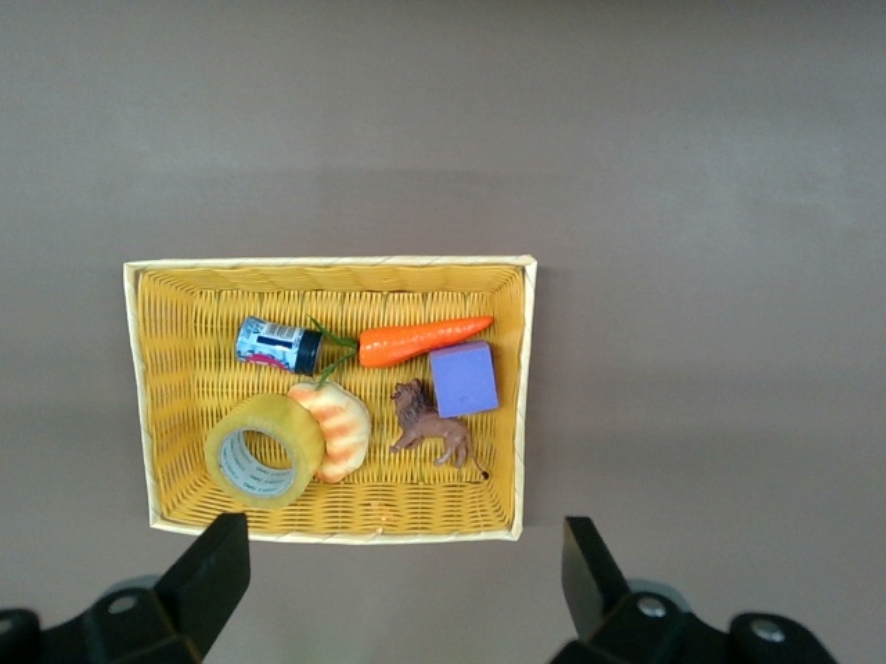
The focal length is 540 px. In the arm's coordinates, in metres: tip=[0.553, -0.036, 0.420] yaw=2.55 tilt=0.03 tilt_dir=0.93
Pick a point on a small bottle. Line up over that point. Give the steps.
Small bottle: pixel (291, 349)
Spot straight below the gripper: (432, 336)
Gap right in the image ≈ -0.141 m
Gap up in the image ≈ -0.008 m
Image right, in the arm's axes = (cos(yaw), sin(yaw)) = (cos(2.55), sin(2.55)) = (-0.830, 0.558)
Image up, in the arm's axes = (-sin(yaw), cos(yaw)) = (-0.558, -0.830)
Move = gap right × image right + gap up × image up = -0.141 × (-0.830, 0.558) + (-0.008) × (-0.558, -0.830) = (0.121, -0.072) m
New position = tip + move = (0.553, -0.036) + (0.121, -0.072) = (0.674, -0.108) m
Distance to move = √(0.121² + (-0.072)²) = 0.141 m
Lined up already (within 0.02 m)? 0.141 ≥ 0.02, so no
